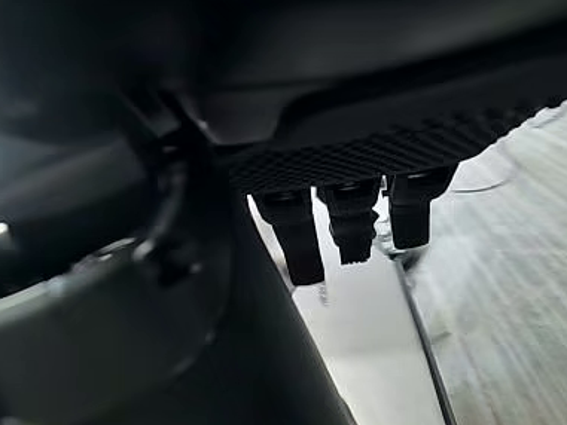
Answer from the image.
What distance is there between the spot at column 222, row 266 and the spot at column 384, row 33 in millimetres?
about 38 mm
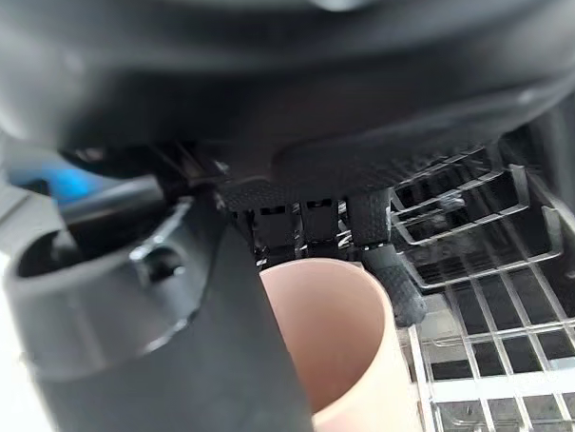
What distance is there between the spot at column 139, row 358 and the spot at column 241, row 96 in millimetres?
about 48 mm
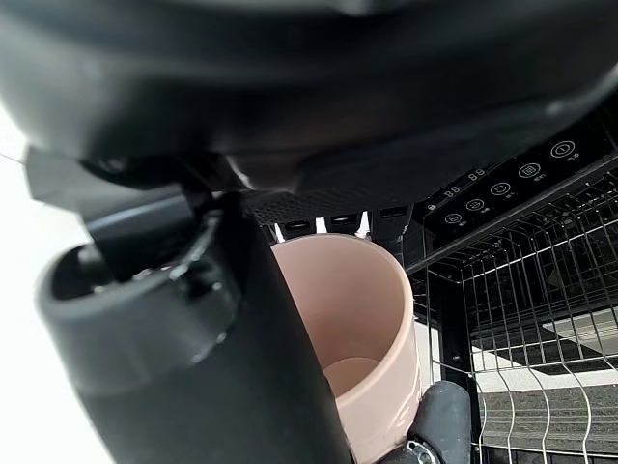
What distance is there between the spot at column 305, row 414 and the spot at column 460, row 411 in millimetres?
about 86 mm
